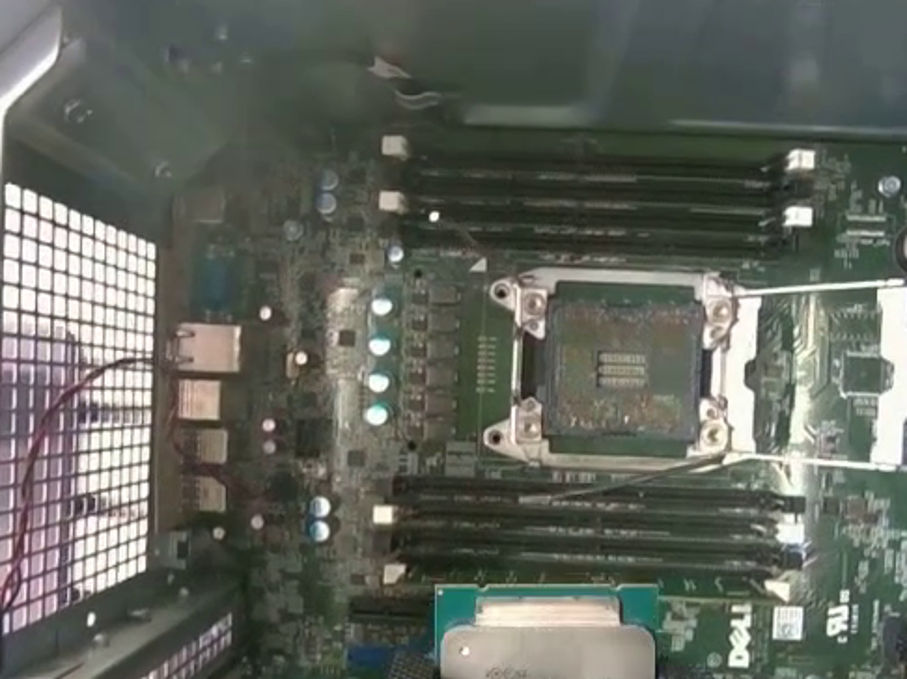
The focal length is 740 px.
Operator: If this photo were cropped to just its right half, would most of the CPU socket survive the crop?
Robot: Yes
Operator: Which edge of the photo, left or right, is the CPU socket nearer to?
Robot: Right
